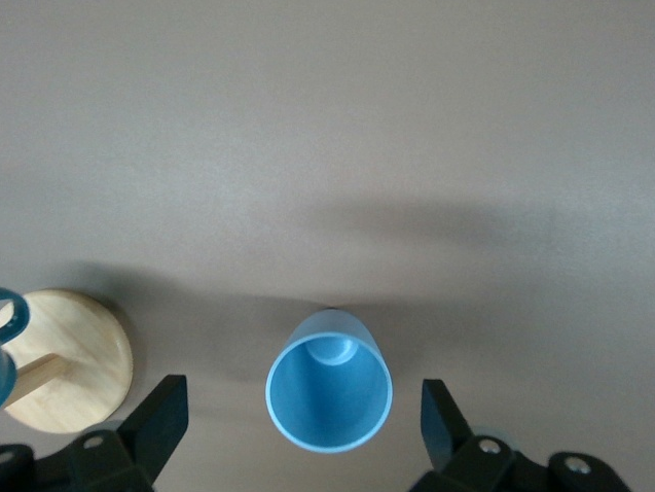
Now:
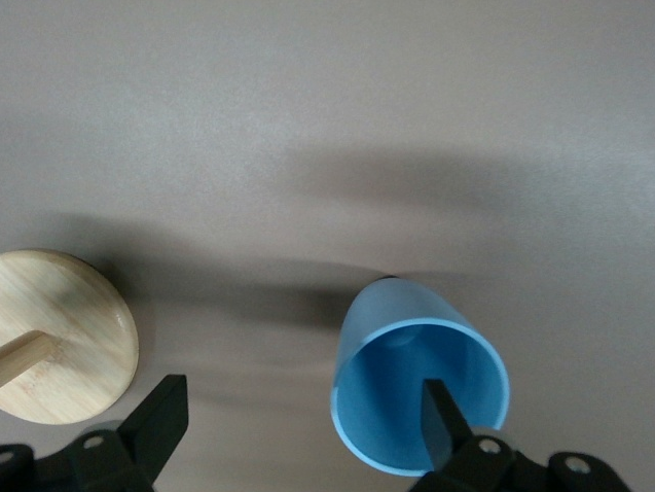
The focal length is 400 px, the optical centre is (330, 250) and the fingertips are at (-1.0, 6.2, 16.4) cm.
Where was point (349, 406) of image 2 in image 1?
[281, 394]
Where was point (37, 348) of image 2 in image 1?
[52, 367]
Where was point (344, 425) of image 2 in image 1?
[276, 411]
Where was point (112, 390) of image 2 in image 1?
[110, 403]
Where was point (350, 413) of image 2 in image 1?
[282, 400]
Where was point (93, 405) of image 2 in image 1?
[93, 415]
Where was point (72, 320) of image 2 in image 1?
[81, 345]
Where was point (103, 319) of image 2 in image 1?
[105, 344]
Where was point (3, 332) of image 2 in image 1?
[26, 355]
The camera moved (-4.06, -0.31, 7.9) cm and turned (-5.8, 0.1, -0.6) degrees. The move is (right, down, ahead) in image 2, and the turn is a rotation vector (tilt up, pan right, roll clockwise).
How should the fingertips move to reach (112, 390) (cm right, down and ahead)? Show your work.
In image 1: (110, 403)
Lens distortion: small
Without the rotation = (110, 403) rotated by (5.8, -0.1, 0.6) degrees = (115, 356)
Disparity in y = 356 − 390 = -34 px
Pixels from centre = 356 − 250 = 106 px
Depth = (focal length × move down − pixels from centre × move ahead) / disparity = (400 × (-0.31) − 106 × 7.9) / (-34) = (-124 − 837.4) / (-34) = -961.4 / (-34) = 28.3 cm
Right of the camera ≈ -15.6 cm
Down from the camera ≈ 10.0 cm
Offset = (right, down, depth) − fingertips = (-15.6, 10.0, 28.3) − (-1.0, 6.2, 16.4) = (-14.6, 3.8, 11.9) cm
Is that point where the fingertips would close? no
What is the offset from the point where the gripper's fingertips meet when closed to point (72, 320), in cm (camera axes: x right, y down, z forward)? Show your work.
In image 1: (81, 345)
Lens distortion: small
Without the rotation = (81, 345) rotated by (5.8, -0.1, 0.6) degrees = (84, 301)
Disparity in y = 301 − 320 = -19 px
Pixels from centre = 301 − 250 = 51 px
Depth = (focal length × move down − pixels from centre × move ahead) / disparity = (400 × (-0.31) − 51 × 7.9) / (-19) = (-124 − 402.9) / (-19) = -526.9 / (-19) = 27.7 cm
Right of the camera ≈ -18.1 cm
Down from the camera ≈ 4.9 cm
Offset = (right, down, depth) − fingertips = (-18.1, 4.9, 27.7) − (-1.0, 6.2, 16.4) = (-17.1, -1.3, 11.3) cm
Is that point where the fingertips would close? no
